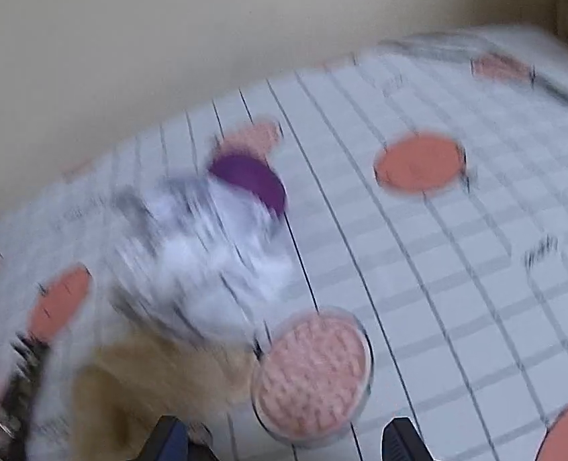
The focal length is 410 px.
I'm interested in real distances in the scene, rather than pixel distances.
1. What's the spatial distance between point [111, 10] and point [188, 222]?
34.2 cm.
2. Q: distance between point [21, 96] and point [302, 239]?
39.2 cm.
3. Guess how far point [188, 222] is from the lens.
17.9 cm.
4. Report the depth value at point [21, 96].
40.4 cm.
5. Which is more close to camera, point [302, 239] or point [111, 10]?
Point [302, 239].
6. Which would the camera see as farther away: point [432, 13] or point [491, 164]?
Point [432, 13].
7. Give me the range from the camera to point [387, 23].
44.7 cm.
